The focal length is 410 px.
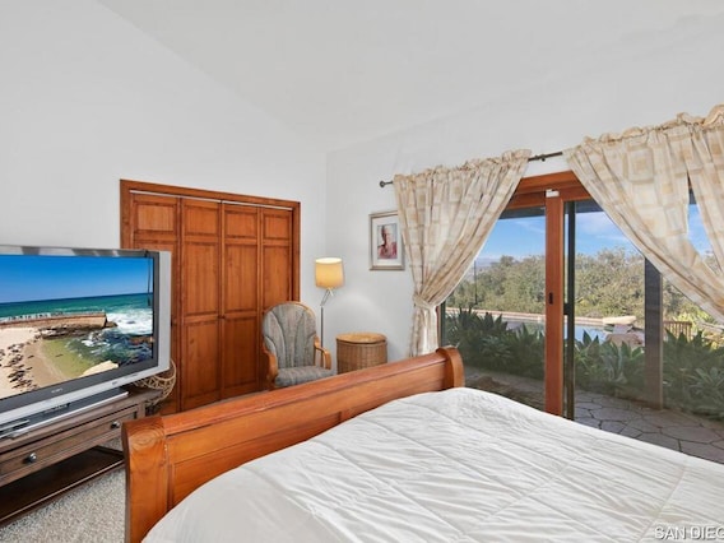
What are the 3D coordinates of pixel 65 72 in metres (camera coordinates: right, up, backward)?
(-2.07, 1.40, -2.96)

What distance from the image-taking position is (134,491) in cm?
121

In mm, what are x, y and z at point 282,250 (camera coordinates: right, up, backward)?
(-839, 224, -4403)

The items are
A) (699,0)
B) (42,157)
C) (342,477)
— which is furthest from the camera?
(42,157)

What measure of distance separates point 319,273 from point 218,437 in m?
2.77

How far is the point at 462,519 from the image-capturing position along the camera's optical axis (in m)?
1.05

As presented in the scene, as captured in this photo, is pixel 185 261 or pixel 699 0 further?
pixel 185 261

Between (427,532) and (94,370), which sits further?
(94,370)

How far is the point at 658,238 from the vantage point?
2.31 metres

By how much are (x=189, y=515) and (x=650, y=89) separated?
3061 mm

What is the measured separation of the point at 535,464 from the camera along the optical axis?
1.33m

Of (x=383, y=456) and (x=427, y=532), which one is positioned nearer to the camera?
(x=427, y=532)

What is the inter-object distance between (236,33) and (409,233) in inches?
80.6

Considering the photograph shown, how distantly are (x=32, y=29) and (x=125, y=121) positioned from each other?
721mm

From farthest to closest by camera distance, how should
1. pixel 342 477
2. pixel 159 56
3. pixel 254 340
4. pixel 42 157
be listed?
pixel 254 340
pixel 159 56
pixel 42 157
pixel 342 477

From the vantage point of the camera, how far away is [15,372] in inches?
87.2

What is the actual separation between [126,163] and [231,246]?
1.11m

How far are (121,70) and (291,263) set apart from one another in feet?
7.18

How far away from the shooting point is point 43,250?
2.35 m

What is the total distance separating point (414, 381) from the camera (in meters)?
2.16

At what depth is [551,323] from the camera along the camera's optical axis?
114 inches

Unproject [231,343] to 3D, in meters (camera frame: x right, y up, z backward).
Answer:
(-1.26, -0.70, -4.05)

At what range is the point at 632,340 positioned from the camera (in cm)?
259
